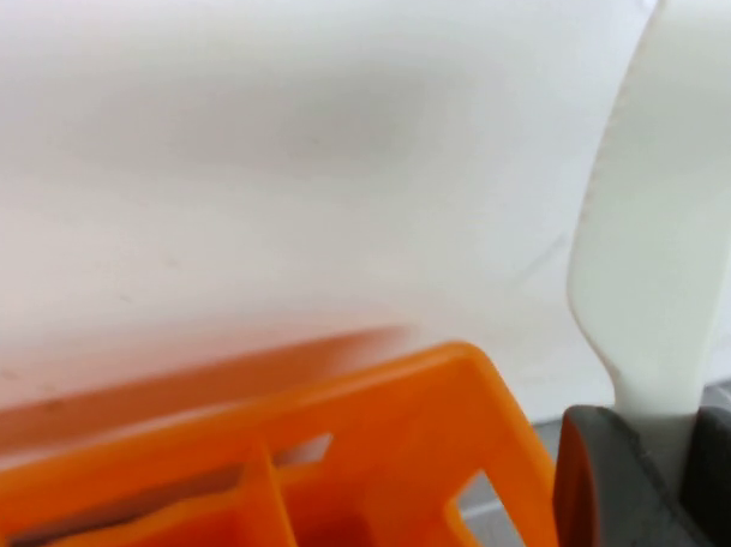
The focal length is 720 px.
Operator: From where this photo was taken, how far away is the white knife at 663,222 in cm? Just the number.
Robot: 12.0
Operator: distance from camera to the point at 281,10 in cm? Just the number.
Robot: 22.0
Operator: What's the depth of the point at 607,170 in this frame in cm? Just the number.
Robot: 11.9
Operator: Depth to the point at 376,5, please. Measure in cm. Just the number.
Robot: 23.0
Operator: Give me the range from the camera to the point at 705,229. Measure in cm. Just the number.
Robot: 12.0
